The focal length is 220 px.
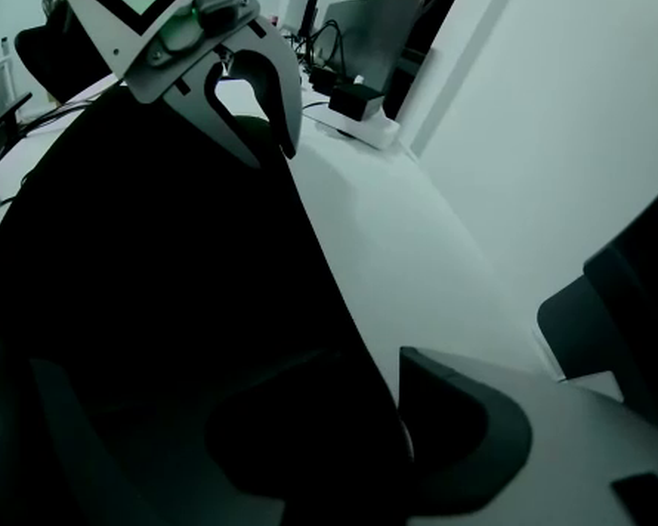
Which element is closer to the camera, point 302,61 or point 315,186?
point 315,186

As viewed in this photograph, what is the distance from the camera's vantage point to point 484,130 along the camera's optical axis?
0.264 m

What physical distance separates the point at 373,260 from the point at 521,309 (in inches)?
6.63

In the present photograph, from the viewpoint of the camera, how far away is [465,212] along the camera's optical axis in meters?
0.316

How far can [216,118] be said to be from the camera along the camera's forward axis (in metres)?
0.139

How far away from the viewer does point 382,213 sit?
213 millimetres

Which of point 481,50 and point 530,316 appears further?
point 481,50

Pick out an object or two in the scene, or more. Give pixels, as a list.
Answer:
- mat (147,269)

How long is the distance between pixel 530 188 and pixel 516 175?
29 millimetres

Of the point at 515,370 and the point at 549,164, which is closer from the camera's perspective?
the point at 515,370

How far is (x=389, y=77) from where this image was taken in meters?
0.325

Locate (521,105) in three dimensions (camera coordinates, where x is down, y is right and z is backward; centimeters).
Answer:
(-22.1, 26.3, -19.5)

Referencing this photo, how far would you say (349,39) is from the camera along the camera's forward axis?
0.437 meters

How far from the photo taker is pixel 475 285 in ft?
0.605

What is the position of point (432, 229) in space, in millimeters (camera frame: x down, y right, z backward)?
(-35, 110, -219)

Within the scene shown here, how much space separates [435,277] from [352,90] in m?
0.252

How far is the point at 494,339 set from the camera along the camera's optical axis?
153 millimetres

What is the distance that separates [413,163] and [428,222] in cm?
14.1
